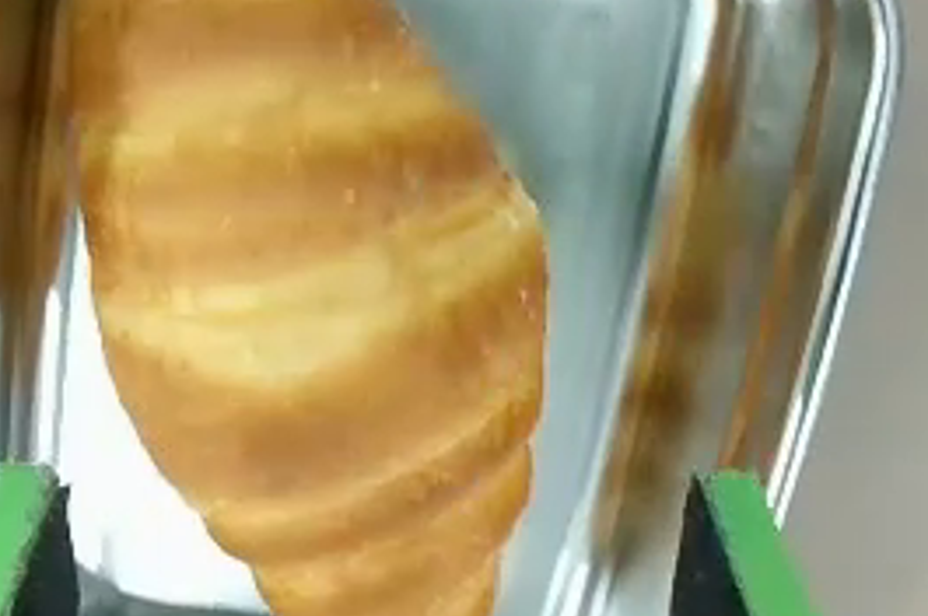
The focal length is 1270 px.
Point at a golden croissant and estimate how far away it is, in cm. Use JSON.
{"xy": [302, 264], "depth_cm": 17.0}
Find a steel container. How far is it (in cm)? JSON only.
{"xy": [796, 82], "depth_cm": 17.7}
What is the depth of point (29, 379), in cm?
21.3
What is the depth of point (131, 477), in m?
0.226
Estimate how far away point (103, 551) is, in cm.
23.0
